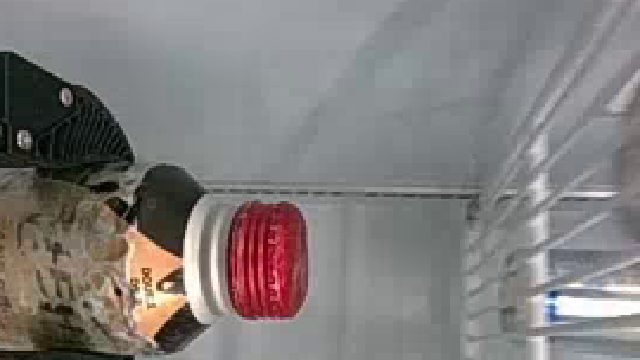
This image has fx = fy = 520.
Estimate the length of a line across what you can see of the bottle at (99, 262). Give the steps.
Physical size ≈ 5.4 cm
Opposite edges: (99, 166), (99, 351)
Apparent size = 351 − 166 = 185 px
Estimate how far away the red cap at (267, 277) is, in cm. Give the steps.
Physical size ≈ 3.1 cm
Opposite edges: (267, 204), (267, 318)
Apparent size = 318 − 204 = 114 px
Depth = focal length × physical size / apparent size = 520 × 3.1 / 114 = 14.1 cm
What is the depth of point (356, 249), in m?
0.432
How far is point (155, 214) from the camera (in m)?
0.138
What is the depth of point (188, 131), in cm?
32.1
